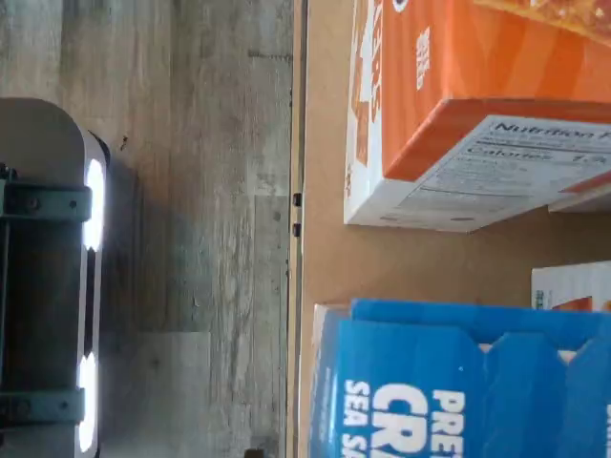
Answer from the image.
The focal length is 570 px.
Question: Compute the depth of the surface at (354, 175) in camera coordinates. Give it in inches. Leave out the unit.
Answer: 10.9

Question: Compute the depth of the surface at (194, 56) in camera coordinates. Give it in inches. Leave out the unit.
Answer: 42.4

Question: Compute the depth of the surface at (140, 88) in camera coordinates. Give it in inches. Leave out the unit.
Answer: 41.9

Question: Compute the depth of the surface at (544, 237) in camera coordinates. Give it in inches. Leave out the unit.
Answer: 13.1

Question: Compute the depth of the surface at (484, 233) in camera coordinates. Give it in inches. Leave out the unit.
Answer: 13.0

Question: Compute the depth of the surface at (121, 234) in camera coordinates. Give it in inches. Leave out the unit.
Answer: 40.8

